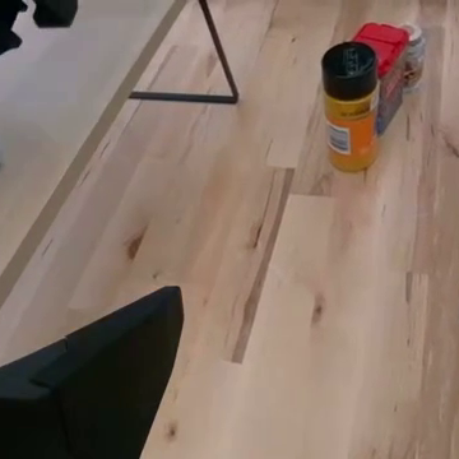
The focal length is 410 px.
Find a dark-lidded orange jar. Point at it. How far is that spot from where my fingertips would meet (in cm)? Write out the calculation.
Where the fingertips would meet: at (323, 306), depth ≈ 11.0 cm
Dark-lidded orange jar: at (348, 61), depth ≈ 32.0 cm
Forward = object depth − fingertip depth = 32.0 − 11.0 = 21.0 cm
Right of the fingertips ≈ 3.9 cm
Down from the fingertips ≈ -15.3 cm
Straight-line distance = √(forward² + right² + down²) = √(21.0² + 3.9² + (-15.3)²) = 26.3 cm
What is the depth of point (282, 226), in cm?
38.5
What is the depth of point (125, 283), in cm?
37.9
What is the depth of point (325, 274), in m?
0.353
